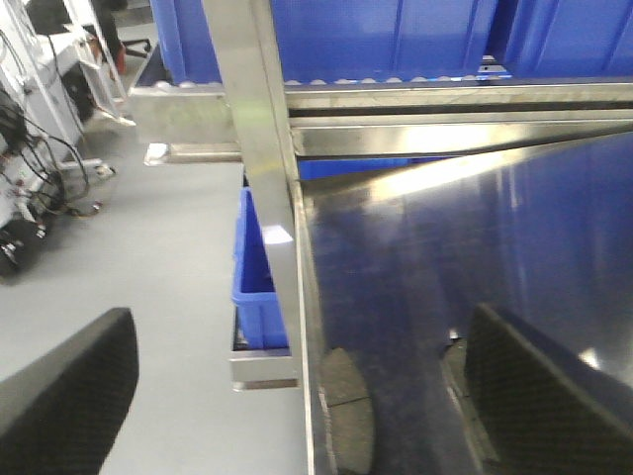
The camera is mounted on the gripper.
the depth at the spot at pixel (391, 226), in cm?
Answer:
It's about 52.2 centimeters away.
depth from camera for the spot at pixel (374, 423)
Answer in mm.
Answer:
Roughly 349 millimeters from the viewpoint.
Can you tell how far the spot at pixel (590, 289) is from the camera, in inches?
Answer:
Roughly 16.5 inches.
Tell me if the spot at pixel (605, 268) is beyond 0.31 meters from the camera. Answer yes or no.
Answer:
Yes
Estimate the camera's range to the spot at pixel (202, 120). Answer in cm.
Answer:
Estimated at 60.6 centimeters.
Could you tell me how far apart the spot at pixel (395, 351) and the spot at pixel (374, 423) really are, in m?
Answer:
Just about 0.064 meters.
